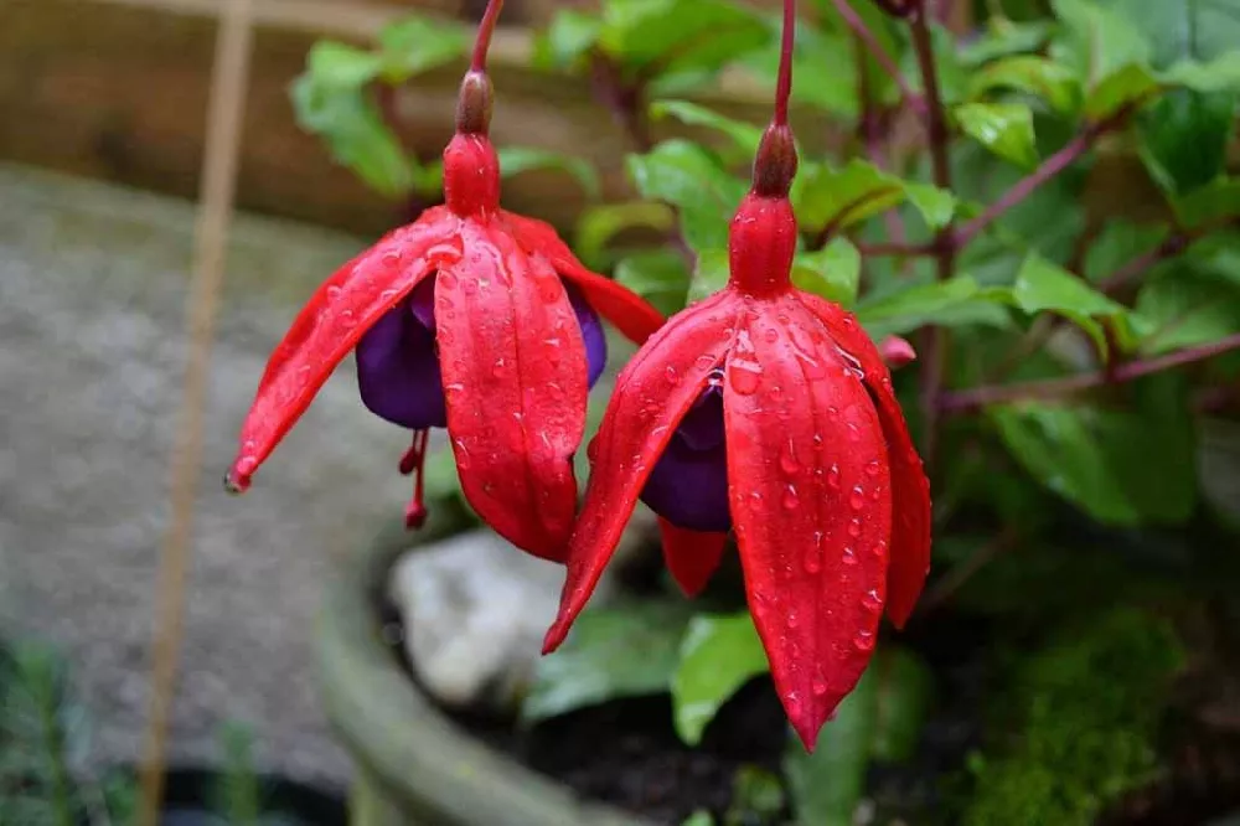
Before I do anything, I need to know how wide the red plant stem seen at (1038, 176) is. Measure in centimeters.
0.2
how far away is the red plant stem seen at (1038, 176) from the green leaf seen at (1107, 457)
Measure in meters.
0.050
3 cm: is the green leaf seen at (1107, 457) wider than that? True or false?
false
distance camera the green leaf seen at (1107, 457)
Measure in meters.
0.255
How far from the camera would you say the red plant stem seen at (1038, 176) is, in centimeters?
22.5
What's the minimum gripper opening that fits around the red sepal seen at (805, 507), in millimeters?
14
